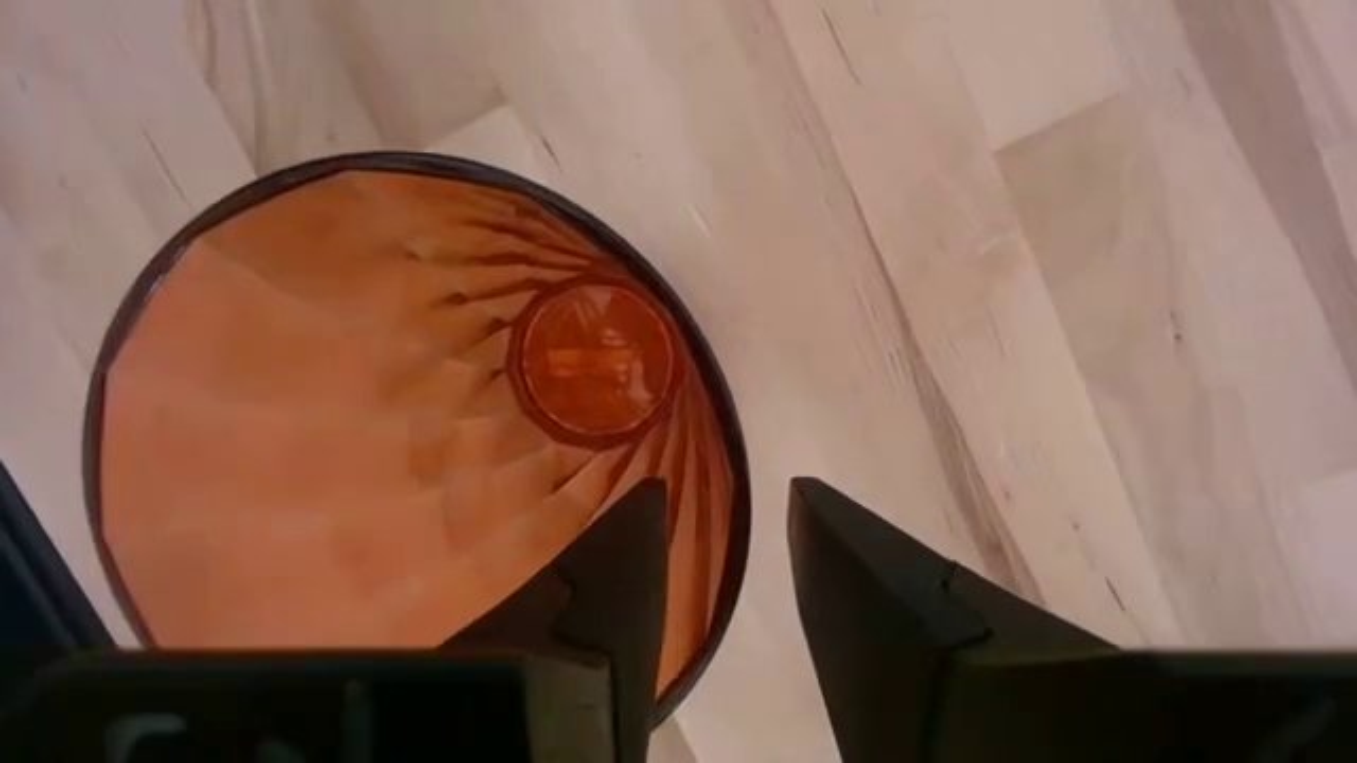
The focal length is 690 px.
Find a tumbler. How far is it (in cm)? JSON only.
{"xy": [406, 403], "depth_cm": 25.2}
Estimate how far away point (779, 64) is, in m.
0.225
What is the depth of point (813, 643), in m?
0.093
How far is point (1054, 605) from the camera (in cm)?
25.3
